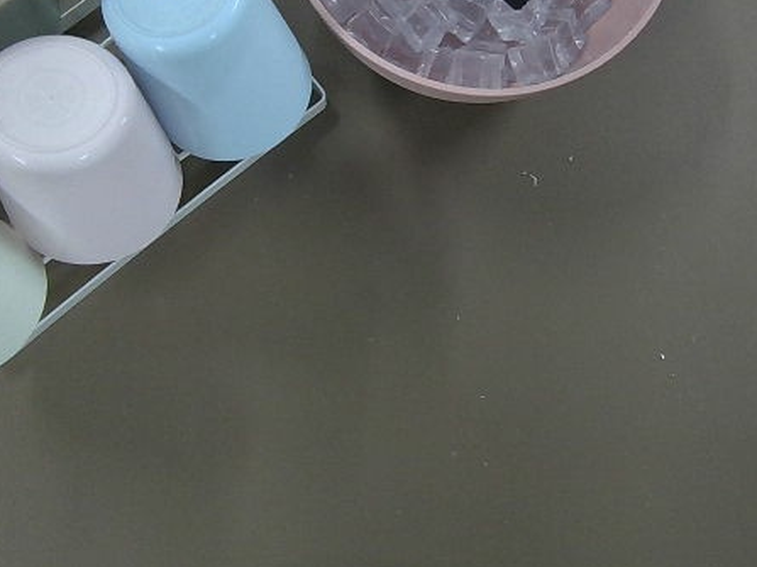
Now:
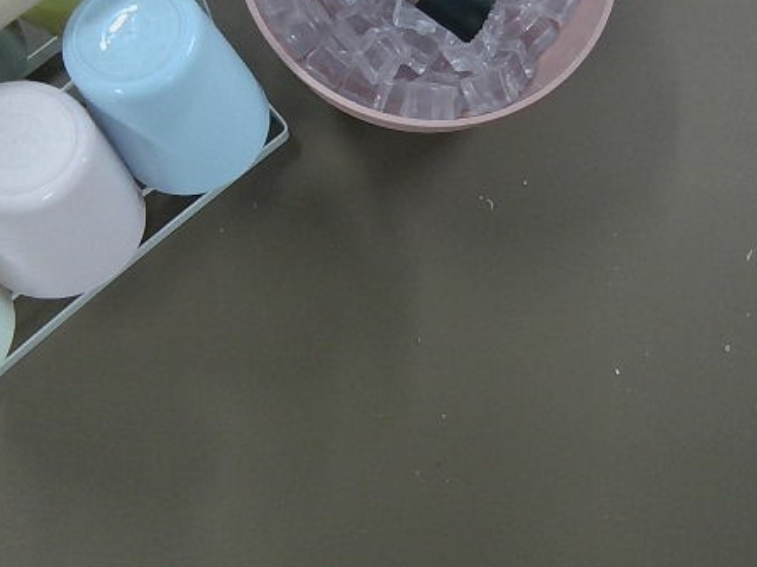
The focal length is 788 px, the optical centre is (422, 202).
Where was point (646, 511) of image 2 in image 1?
[688, 502]
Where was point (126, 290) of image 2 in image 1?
[157, 260]
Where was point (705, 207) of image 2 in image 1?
[756, 188]
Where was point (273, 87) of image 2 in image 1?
[313, 50]
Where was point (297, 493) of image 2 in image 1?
[329, 472]
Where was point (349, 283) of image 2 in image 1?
[386, 258]
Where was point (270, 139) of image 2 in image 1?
[310, 106]
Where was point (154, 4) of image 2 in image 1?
out of view
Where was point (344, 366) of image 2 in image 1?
[379, 343]
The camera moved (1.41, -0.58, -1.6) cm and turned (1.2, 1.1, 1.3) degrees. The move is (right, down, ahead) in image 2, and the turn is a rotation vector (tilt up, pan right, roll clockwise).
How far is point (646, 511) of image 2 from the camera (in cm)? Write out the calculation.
Match in image 1: (688, 502)
Lens distortion: small
With the camera's turn undone = (688, 502) rotated by (-1.2, -1.1, -1.3) degrees = (680, 513)
Shift in x = 680 - 646 = 34 px
Pixels from centre = 680 - 422 = 258 px
Depth = (focal length * move right - pixels from centre * move ahead) / shift = (788 * 1.41 - 258 * (-1.6)) / 34 = (1111.08 - (-412.8)) / 34 = 1523.88 / 34 = 44.8 cm
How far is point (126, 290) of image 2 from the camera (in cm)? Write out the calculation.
Match in image 1: (157, 260)
Lens distortion: small
With the camera's turn undone = (157, 260) rotated by (-1.2, -1.1, -1.3) degrees = (141, 283)
Shift in x = 141 - 126 = 15 px
Pixels from centre = 141 - 422 = -281 px
Depth = (focal length * move right - pixels from centre * move ahead) / shift = (788 * 1.41 - (-281) * (-1.6)) / 15 = (1111.08 - 449.6) / 15 = 661.48 / 15 = 44.1 cm
